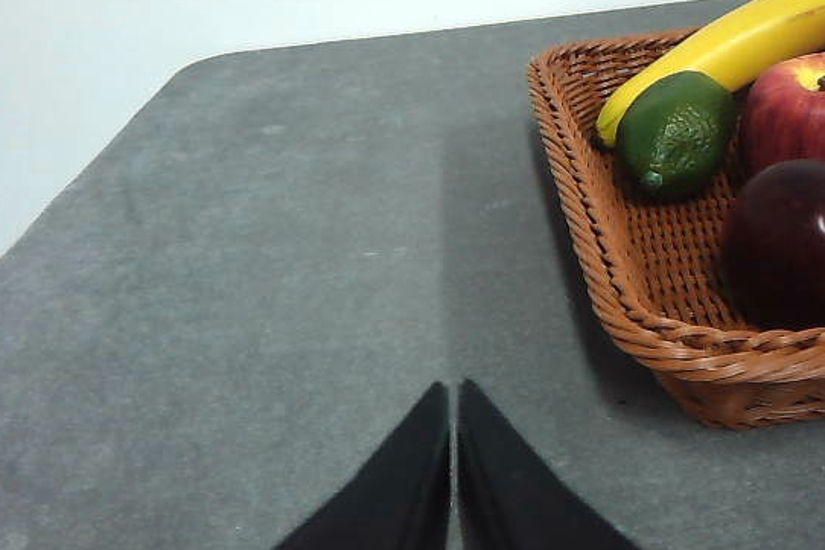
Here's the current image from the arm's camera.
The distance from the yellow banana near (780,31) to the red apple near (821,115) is 98mm.
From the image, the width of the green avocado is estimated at 53mm.
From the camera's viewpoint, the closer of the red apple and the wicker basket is the wicker basket.
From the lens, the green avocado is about 338mm away.
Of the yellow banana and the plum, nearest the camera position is the plum.
